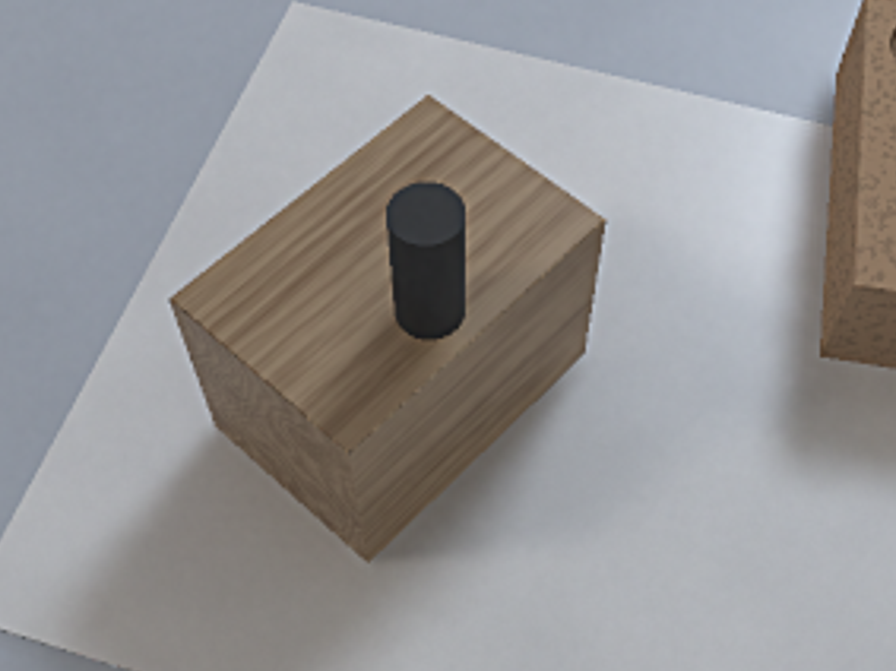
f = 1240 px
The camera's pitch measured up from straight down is 32°.
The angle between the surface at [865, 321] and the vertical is 0°.
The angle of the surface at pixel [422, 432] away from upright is 0°.
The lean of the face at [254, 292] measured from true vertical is 90°.
